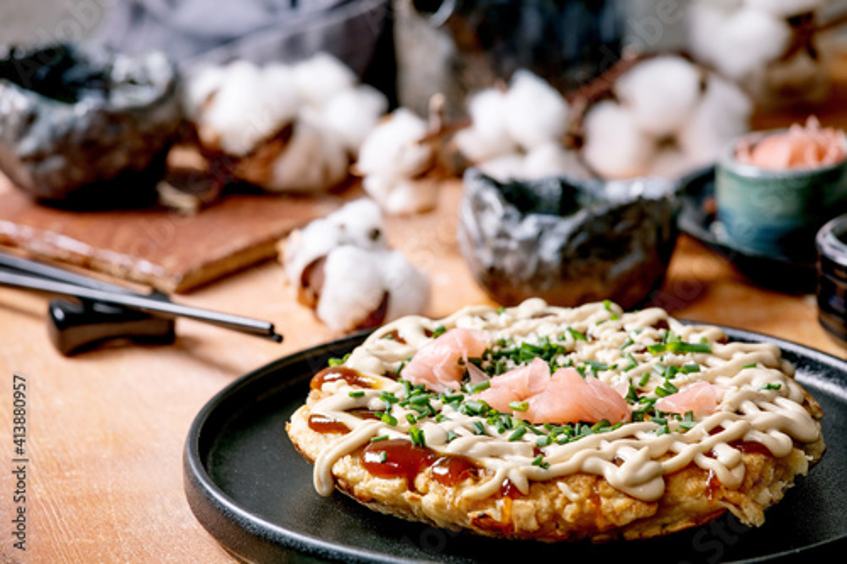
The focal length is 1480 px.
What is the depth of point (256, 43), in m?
0.955
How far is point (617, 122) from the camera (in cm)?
86.7
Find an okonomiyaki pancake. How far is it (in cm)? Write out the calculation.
Pixel: (558, 422)
Opposite edges: (293, 417), (817, 427)
Size in pixels = sqrt((817 - 293)^2 + (427 - 417)^2) = 524 px
Real size ≈ 17.9 cm
Distance = focal length * real size / size in pixels = 1480 * 17.9 / 524 = 50.6 cm
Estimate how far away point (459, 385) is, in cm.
53.9
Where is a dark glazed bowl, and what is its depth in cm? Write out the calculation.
Pixel: (568, 237)
Opposite edges: (459, 234), (675, 241)
Size in pixels = sqrt((675 - 459)^2 + (241 - 234)^2) = 216 px
Real size ≈ 9.8 cm
Distance = focal length * real size / size in pixels = 1480 * 9.8 / 216 = 67.1 cm
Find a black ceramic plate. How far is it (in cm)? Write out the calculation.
Pixel: (741, 258)
Opposite edges: (681, 193), (807, 292)
Size in pixels = sqrt((807 - 681)^2 + (292 - 193)^2) = 160 px
Real size ≈ 7.7 cm
Distance = focal length * real size / size in pixels = 1480 * 7.7 / 160 = 71.2 cm
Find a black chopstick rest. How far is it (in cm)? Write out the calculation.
Pixel: (102, 326)
Opposite edges: (48, 324), (175, 331)
Size in pixels = sqrt((175 - 48)^2 + (331 - 324)^2) = 127 px
Real size ≈ 5.8 cm
Distance = focal length * real size / size in pixels = 1480 * 5.8 / 127 = 67.6 cm
